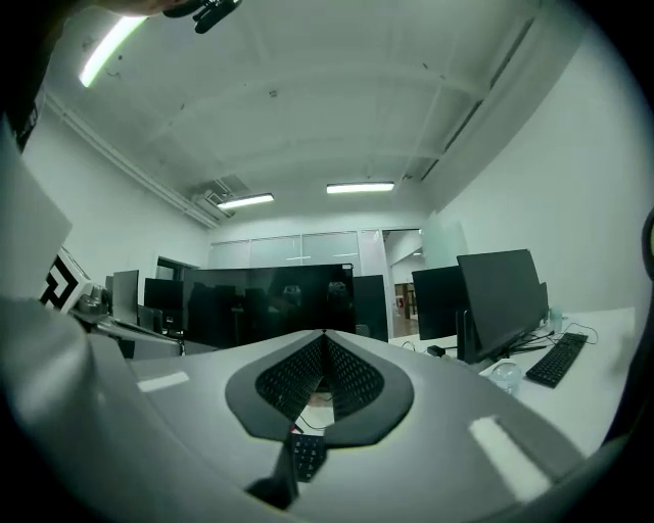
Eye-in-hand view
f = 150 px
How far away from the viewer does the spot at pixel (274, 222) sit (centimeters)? Around 316.8 cm
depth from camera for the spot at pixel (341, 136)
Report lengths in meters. Around 2.170 m
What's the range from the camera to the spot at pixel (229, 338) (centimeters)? Around 39.2 cm
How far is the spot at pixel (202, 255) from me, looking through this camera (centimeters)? Around 309.3 cm
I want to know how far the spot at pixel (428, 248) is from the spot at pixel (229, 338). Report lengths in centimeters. Around 309.3 cm
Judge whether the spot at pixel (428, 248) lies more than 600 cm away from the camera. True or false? False
